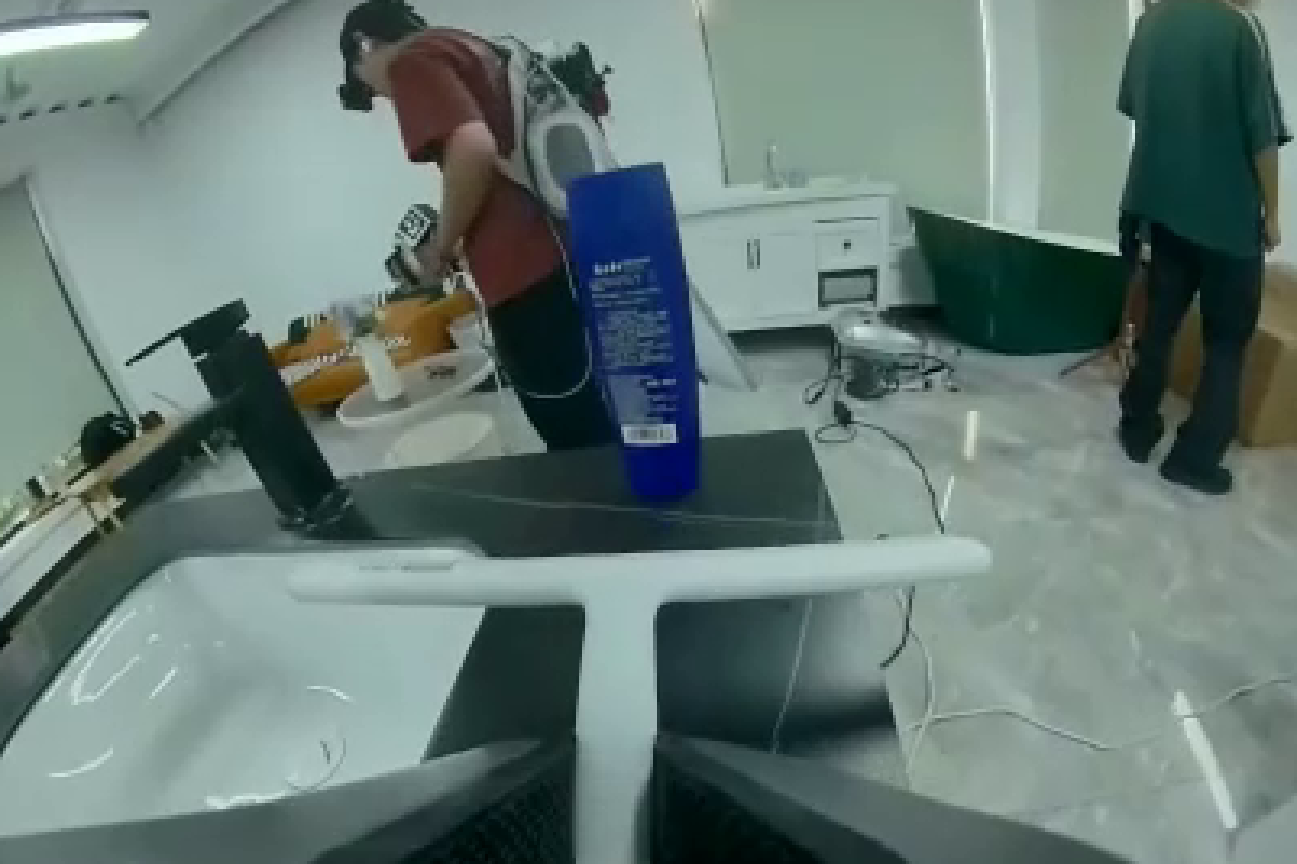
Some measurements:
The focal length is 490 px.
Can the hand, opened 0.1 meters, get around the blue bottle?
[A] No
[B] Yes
[B] Yes
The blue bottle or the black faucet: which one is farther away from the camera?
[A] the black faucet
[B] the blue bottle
[A] the black faucet
